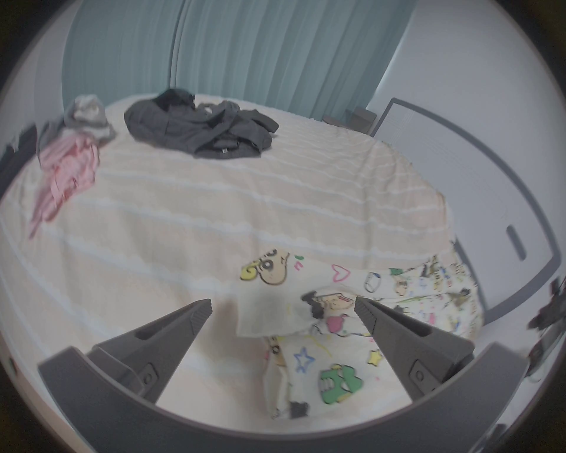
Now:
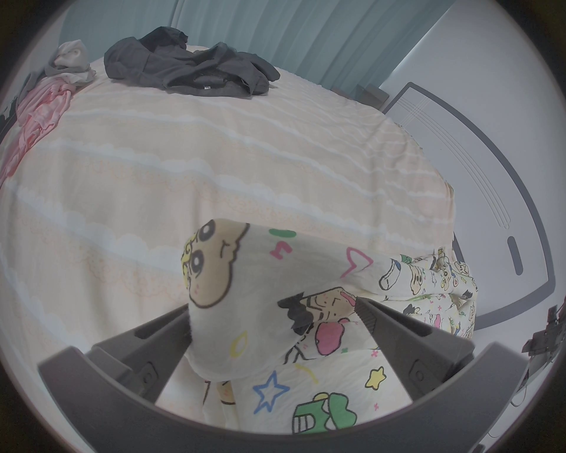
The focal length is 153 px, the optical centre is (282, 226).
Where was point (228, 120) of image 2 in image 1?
[249, 183]
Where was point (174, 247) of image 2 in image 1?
[237, 280]
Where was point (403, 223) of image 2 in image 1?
[395, 241]
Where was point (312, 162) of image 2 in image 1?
[314, 208]
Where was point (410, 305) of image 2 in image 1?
[398, 306]
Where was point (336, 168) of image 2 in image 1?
[333, 208]
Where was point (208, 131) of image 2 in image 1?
[238, 195]
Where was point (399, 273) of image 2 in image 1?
[380, 281]
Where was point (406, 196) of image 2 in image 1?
[398, 215]
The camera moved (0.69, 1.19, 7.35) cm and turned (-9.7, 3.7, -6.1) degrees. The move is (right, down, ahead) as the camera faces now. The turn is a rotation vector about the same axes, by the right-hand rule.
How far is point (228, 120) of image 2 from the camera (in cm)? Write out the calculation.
In image 1: (249, 183)
Lens distortion: too large to triangulate
Depth by eye ~ 17.0 cm
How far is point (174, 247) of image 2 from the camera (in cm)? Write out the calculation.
In image 1: (237, 280)
Lens distortion: too large to triangulate
Depth by eye ~ 8.6 cm
